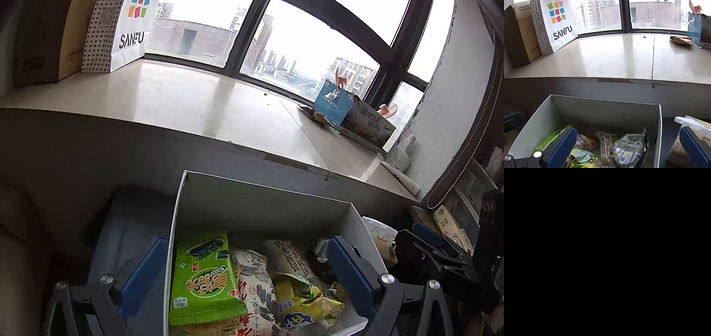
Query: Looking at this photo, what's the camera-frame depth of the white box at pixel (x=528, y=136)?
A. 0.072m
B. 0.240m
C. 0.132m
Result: B. 0.240m
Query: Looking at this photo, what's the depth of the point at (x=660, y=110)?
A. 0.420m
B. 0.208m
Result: B. 0.208m
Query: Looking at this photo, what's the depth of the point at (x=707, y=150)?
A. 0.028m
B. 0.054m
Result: B. 0.054m
